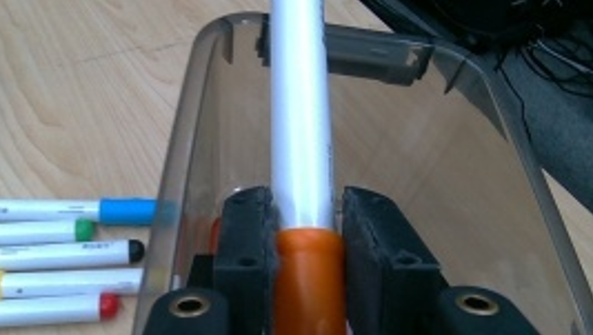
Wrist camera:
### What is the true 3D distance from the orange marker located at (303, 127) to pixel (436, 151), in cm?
19.3 cm

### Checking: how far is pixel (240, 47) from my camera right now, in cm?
26.8 cm

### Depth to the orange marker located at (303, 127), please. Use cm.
12.8 cm

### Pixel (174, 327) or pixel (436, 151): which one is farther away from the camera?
pixel (436, 151)

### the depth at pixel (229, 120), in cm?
29.8 cm

